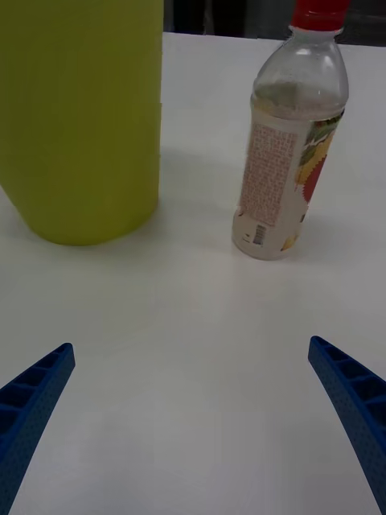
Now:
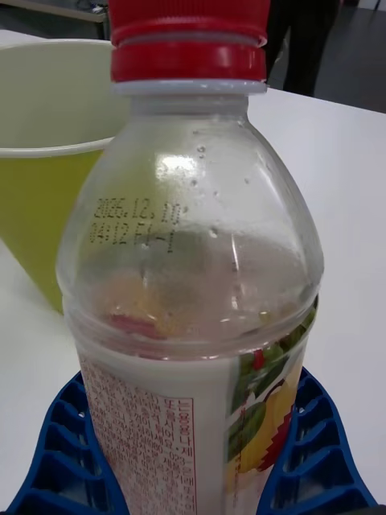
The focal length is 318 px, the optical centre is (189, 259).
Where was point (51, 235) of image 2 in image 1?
[43, 90]
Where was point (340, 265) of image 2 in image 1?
hidden
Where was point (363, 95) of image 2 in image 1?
hidden
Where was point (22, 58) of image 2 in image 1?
out of view
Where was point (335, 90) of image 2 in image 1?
hidden
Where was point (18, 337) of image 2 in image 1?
[12, 271]
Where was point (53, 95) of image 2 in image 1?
out of view
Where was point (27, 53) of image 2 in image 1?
out of view
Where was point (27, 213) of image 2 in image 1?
[13, 51]
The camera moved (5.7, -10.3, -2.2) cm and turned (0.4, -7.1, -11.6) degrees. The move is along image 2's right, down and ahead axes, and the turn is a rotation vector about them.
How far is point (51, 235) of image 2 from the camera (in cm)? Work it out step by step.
In image 1: (43, 90)
Lens distortion: small
Without the rotation = (43, 90) rotated by (-0.4, 7.1, 11.6) degrees = (123, 79)
Parallax in y = 79 - 235 = -156 px
Pixels from centre = 79 - 259 = -180 px
Depth = (focal length × move down - pixels from centre × move ahead) / parallax = (318 × (-10.3) - (-180) × (-2.2)) / (-156) = (-3275.4 - 396) / (-156) = -3671.4 / (-156) = 23.5 cm
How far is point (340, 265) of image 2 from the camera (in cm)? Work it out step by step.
In image 1: hidden, so can't triangulate
Depth ≈ 44.3 cm
